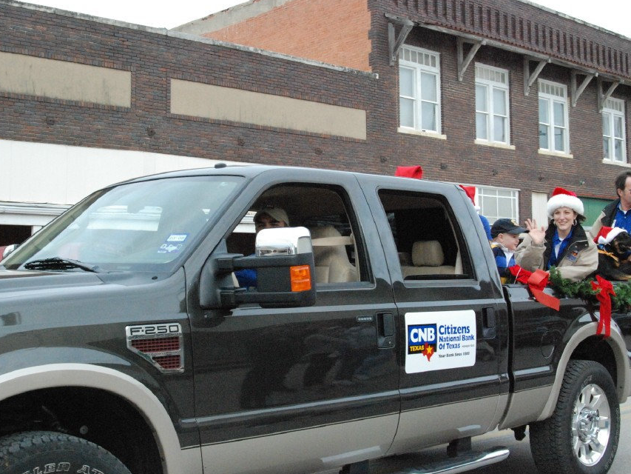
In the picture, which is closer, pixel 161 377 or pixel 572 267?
pixel 161 377

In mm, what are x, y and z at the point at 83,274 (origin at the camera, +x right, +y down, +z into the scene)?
(-993, 160, 3595)

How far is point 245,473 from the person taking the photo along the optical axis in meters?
3.71

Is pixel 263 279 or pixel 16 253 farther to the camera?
pixel 16 253

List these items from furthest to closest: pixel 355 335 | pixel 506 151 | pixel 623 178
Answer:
pixel 506 151
pixel 623 178
pixel 355 335

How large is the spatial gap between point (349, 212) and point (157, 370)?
1.53 m

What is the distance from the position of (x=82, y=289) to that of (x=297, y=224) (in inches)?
63.4

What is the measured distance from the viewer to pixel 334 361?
4043 mm

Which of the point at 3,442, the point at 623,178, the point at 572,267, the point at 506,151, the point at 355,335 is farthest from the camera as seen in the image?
the point at 506,151

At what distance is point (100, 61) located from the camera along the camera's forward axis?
54.6 ft

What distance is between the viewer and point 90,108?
1657 centimetres

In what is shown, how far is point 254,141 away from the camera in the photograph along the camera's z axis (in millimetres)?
19267

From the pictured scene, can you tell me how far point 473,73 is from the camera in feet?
79.8

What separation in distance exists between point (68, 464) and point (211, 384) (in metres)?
0.69

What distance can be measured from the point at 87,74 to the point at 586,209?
17.6m

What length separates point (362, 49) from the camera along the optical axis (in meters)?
22.0

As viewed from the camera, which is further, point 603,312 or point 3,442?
point 603,312

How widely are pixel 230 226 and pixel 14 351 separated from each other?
115cm

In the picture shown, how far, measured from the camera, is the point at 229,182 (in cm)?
409

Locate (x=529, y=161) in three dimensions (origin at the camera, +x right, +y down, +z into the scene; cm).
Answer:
(655, -232, 2603)

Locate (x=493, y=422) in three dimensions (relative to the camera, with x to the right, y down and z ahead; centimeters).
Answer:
(106, 111, 510)

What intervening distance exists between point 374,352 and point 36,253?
175cm

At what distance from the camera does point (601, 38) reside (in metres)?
28.1
